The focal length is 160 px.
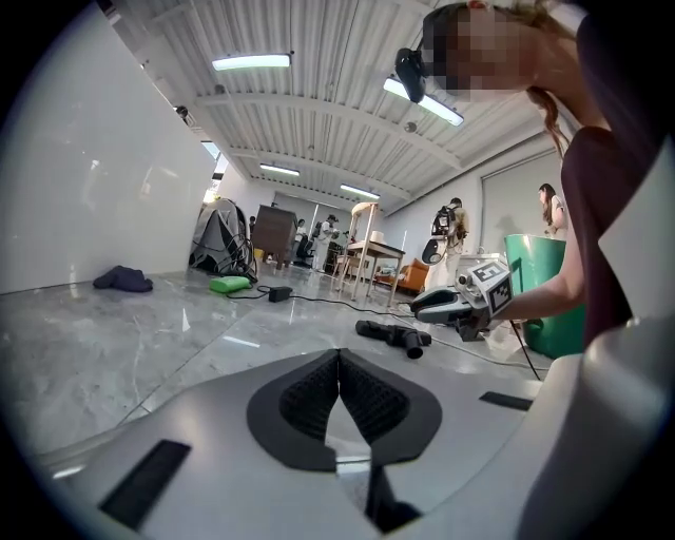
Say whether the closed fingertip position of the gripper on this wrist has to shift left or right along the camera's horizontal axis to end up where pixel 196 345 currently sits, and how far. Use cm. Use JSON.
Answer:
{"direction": "left", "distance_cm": 24.0}

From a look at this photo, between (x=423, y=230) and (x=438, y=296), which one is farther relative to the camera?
(x=423, y=230)

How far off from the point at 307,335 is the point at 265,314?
0.152 meters

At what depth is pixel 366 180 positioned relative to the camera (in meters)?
4.074

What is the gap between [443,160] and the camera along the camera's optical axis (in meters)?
2.339

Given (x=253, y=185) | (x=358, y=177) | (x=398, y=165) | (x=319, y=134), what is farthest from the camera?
(x=253, y=185)

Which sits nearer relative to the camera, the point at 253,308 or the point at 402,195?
the point at 253,308

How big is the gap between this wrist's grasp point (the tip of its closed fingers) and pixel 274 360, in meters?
0.202

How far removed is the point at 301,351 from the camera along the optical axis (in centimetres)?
29.5

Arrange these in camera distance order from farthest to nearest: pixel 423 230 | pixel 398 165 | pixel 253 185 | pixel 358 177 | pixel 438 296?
pixel 253 185
pixel 358 177
pixel 423 230
pixel 398 165
pixel 438 296

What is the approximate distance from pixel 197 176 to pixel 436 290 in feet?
3.192

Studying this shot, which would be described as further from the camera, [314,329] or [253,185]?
[253,185]

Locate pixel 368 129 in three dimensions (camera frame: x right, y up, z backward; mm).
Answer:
(632, 2724, -2411)

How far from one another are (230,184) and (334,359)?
6597 millimetres

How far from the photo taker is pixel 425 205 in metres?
3.745

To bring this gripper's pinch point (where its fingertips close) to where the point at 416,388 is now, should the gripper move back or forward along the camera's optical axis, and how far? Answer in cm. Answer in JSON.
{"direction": "back", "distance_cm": 5.0}

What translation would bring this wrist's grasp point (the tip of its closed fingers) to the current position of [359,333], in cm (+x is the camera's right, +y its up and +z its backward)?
(6.3, -13.3, -34.6)

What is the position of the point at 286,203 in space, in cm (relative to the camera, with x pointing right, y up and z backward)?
(-164.9, 231.5, -499.3)

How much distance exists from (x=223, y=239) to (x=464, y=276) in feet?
3.221

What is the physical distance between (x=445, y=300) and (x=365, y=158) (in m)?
4.163

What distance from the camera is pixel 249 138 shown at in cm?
306.3

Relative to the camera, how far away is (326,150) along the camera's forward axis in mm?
3330

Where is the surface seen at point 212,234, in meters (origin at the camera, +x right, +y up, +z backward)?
(-0.662, 0.200, -0.725)

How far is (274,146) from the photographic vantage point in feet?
11.057

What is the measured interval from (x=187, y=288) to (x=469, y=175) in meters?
4.246

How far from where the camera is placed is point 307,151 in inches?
136.55

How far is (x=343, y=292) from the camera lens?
1267 millimetres
